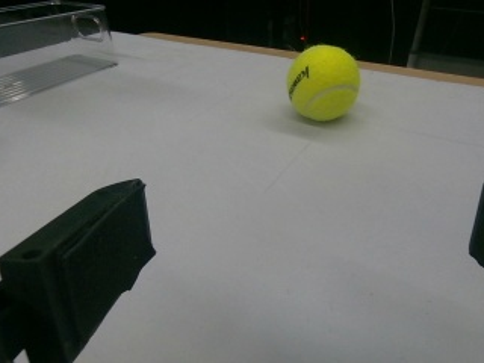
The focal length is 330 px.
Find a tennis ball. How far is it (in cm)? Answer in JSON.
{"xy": [324, 77], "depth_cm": 26.4}
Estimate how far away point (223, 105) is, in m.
0.341
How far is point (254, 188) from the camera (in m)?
0.227
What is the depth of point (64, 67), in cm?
38.5
